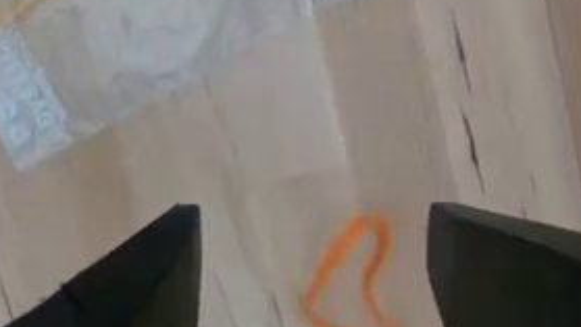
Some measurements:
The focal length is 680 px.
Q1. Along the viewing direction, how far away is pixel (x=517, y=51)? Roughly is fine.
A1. roughly 29 cm

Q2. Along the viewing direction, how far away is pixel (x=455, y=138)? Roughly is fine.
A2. roughly 29 cm

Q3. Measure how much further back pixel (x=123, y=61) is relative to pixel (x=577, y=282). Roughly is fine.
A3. roughly 17 cm

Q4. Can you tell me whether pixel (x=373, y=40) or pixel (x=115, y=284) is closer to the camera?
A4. pixel (x=115, y=284)

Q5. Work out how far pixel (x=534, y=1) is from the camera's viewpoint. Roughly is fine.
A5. roughly 30 cm

